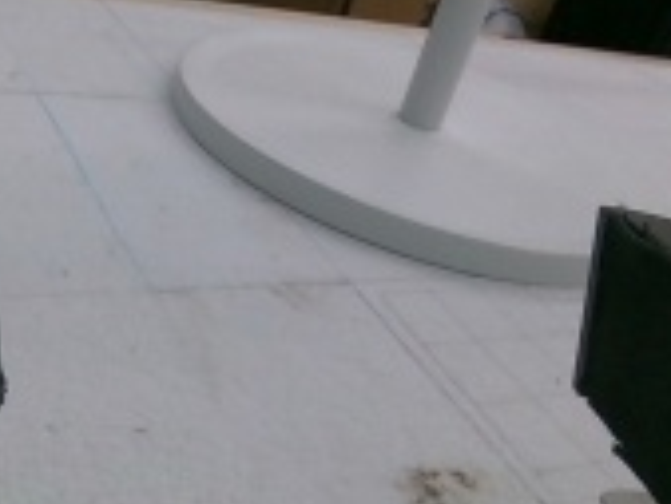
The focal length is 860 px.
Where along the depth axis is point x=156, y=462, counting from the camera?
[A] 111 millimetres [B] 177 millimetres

B

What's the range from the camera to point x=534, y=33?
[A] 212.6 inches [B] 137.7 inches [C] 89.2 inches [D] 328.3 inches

B

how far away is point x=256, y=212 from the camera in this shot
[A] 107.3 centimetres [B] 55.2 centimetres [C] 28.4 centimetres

C

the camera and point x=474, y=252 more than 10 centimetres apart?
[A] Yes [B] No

A

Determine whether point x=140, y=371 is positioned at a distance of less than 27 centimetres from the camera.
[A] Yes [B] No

A

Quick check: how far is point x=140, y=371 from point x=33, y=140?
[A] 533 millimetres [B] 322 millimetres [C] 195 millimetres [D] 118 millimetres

D

